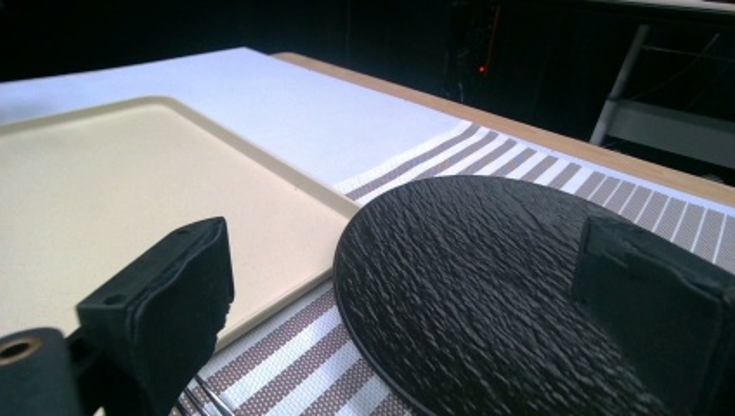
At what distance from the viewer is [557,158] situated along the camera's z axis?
380 mm

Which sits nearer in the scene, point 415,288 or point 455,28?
point 415,288

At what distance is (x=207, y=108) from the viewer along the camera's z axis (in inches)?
18.29

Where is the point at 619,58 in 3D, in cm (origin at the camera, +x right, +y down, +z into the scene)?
(96.2, -57.3, 141.4)

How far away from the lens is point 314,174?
0.341 metres

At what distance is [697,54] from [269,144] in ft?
5.104

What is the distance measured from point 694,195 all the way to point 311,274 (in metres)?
0.357

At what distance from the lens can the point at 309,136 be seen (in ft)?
1.338

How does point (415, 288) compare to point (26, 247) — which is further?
point (26, 247)

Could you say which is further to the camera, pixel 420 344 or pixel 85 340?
pixel 420 344

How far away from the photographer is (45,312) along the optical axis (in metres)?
0.202

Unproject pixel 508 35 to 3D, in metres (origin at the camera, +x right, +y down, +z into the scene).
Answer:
(0.663, -0.807, 1.737)

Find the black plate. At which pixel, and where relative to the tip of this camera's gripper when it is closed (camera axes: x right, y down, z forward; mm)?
(486,279), offset (63, 34, 112)

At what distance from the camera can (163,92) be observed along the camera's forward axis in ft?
1.659

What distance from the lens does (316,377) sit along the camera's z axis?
0.181 m

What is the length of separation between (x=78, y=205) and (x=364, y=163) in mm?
234

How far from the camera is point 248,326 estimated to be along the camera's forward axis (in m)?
0.195

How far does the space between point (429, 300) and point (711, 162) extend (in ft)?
4.872
